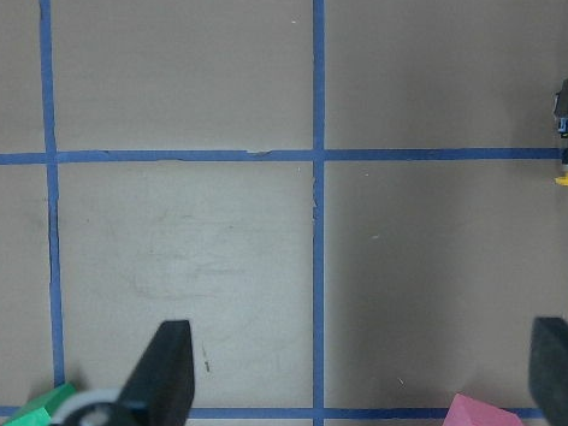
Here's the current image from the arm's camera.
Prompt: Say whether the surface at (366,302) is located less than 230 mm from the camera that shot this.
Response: No.

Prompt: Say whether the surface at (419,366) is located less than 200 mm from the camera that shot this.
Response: No.

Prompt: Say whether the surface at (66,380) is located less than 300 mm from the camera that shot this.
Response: No.

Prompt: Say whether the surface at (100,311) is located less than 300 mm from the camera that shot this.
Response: No.

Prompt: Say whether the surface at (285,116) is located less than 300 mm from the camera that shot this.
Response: No.

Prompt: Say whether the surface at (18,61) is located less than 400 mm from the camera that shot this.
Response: No.

